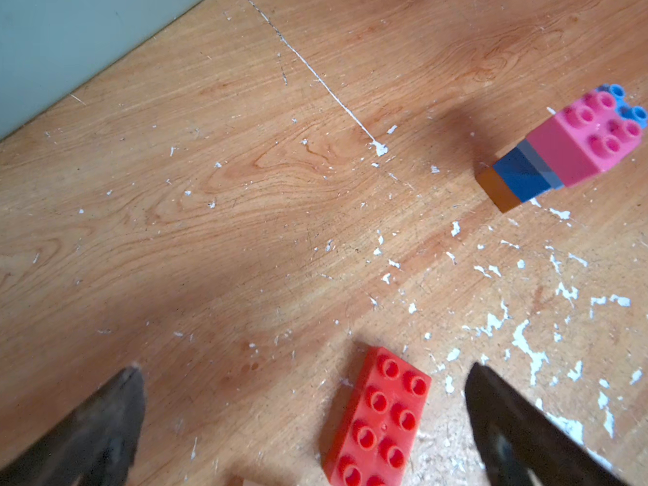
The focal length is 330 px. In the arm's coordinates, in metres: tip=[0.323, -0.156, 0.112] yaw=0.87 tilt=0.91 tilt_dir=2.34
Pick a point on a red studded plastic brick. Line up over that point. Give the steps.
Red studded plastic brick: pixel (368, 455)
Going straight down, the gripper lands at: (279, 370)
Offset right in the picture ≈ 0.043 m
Offset up in the picture ≈ -0.036 m
Picture right, in the arm's axes = (cos(yaw), sin(yaw)) = (cos(0.87), sin(0.87)) = (0.645, 0.764)
Picture up, in the arm's axes = (-sin(yaw), cos(yaw)) = (-0.764, 0.645)
Move = offset right × picture right + offset up × picture up = 0.043 × (0.645, 0.764) + (-0.036) × (-0.764, 0.645) = (0.055, 0.010) m
Goal = tip + move = (0.323, -0.156) + (0.055, 0.010) = (0.378, -0.146) m
Length of the move = √(0.055² + 0.010²) = 0.056 m
Lined up to begin with (within 0.02 m)? 0.056 ≥ 0.02, so no
